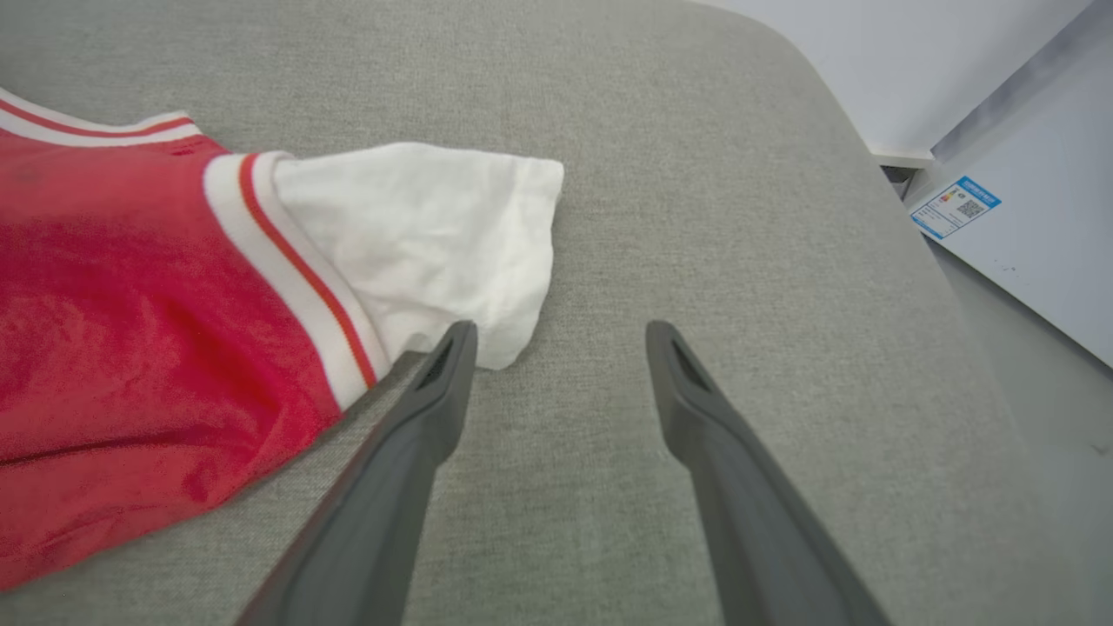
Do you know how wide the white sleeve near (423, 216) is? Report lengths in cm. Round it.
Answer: That'd be about 7 cm.
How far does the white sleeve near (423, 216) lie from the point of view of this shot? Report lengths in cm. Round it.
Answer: The camera is 13 cm from the white sleeve near (423, 216).
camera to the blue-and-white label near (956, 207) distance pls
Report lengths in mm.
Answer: It's about 673 mm away.
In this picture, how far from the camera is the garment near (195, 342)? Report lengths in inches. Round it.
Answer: Looks like 5 in.
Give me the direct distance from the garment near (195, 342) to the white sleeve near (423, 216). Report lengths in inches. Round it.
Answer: Approximately 3 in.
